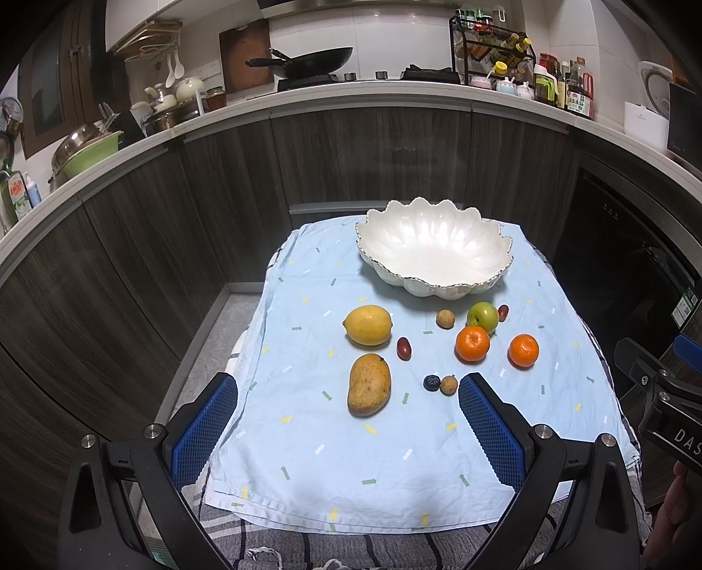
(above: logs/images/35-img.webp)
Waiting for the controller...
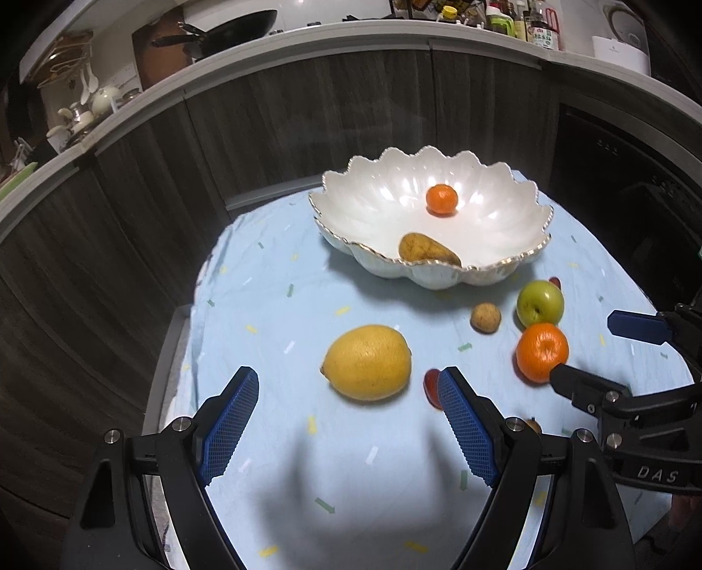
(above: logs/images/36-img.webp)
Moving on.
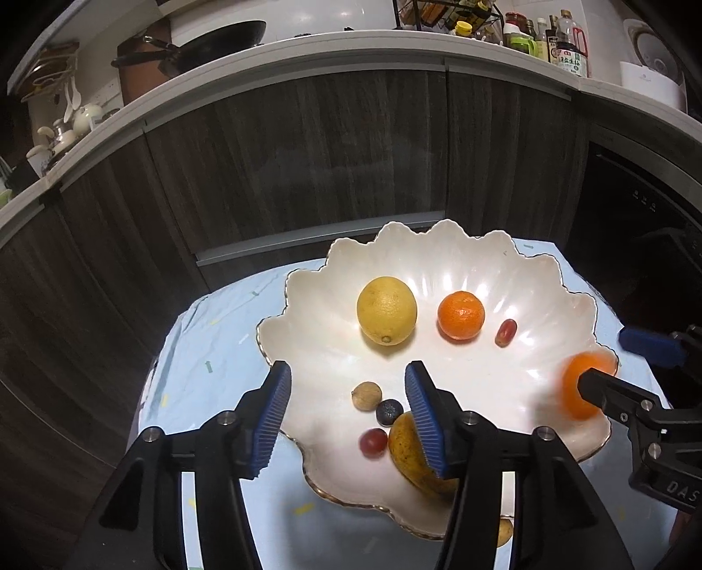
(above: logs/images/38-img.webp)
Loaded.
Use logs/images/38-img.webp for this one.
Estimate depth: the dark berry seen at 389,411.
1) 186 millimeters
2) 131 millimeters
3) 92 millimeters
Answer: 1)
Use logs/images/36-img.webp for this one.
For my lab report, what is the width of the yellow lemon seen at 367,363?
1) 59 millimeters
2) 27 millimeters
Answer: 1)
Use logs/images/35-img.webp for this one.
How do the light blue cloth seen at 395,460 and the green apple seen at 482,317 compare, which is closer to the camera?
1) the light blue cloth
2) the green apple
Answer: 1)
